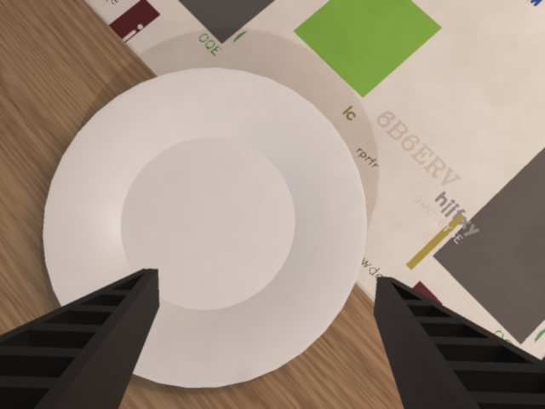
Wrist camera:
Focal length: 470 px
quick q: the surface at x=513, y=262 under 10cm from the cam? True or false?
false
